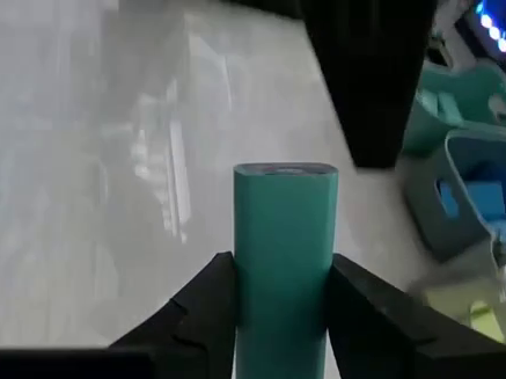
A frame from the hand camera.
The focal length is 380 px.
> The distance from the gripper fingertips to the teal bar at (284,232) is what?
Approx. 2.5cm
